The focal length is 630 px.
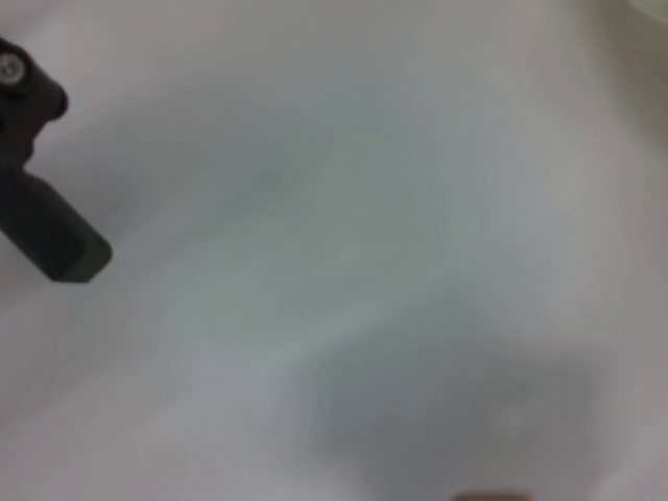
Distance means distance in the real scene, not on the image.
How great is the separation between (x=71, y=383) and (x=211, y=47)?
12.1cm

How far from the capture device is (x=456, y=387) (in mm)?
194

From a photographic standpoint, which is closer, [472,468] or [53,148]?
[472,468]

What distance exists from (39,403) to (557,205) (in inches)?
6.95

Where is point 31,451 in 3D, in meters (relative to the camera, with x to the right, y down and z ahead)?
(-0.097, 0.063, 0.201)

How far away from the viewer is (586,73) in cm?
20.8

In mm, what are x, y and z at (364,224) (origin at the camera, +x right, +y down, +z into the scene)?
(8, -9, 205)

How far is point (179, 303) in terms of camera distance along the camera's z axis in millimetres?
205

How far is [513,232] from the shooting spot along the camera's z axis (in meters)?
0.20

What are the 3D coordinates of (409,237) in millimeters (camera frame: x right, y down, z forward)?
(22, -5, 203)

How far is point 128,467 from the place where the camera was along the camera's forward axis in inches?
7.79

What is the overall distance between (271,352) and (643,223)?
12.3cm

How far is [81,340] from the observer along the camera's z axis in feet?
0.67

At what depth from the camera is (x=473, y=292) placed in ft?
0.65

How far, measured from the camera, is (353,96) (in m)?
0.21

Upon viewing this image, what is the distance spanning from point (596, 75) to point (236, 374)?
151mm

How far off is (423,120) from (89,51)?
11.9 cm

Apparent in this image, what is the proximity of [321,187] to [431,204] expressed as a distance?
0.119ft

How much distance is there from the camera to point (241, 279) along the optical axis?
205 millimetres
